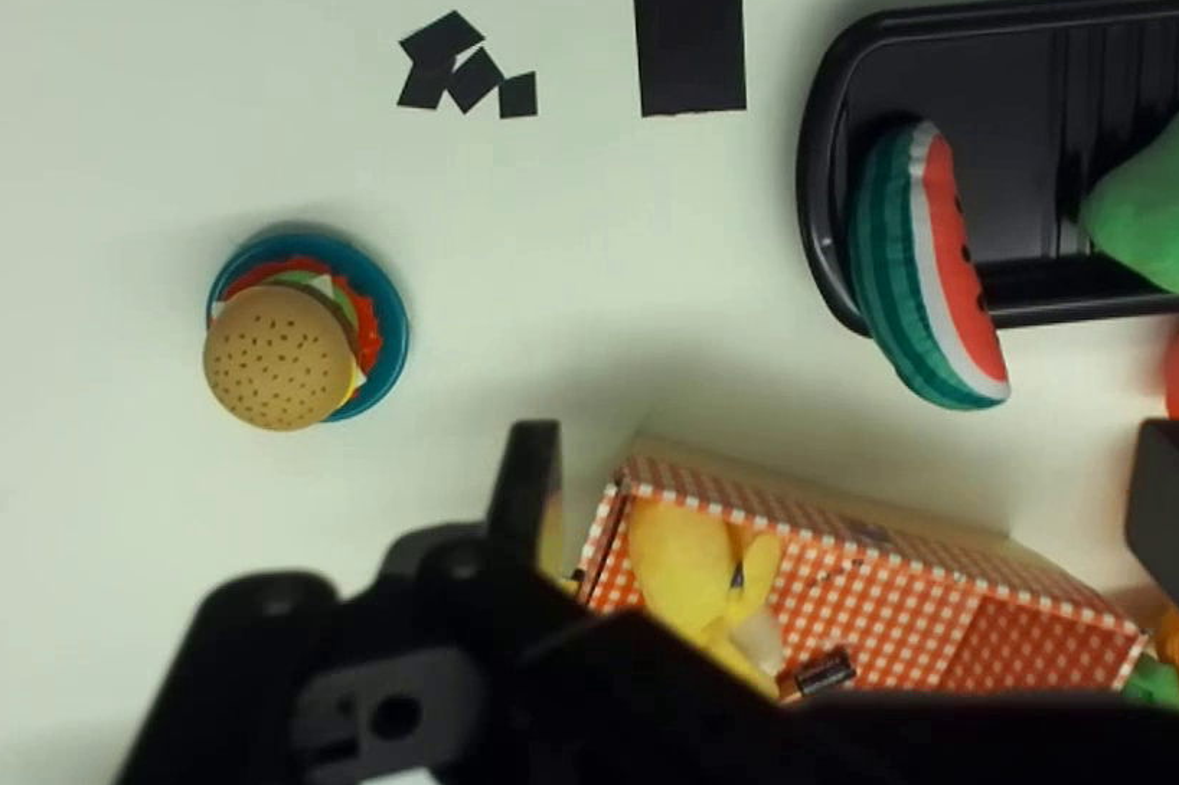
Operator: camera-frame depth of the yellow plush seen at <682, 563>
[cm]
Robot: 51.5
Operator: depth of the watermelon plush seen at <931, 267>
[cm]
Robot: 45.2
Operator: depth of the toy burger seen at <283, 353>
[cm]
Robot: 46.8
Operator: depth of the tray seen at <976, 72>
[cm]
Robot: 49.5
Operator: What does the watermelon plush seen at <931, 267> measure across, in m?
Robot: 0.052
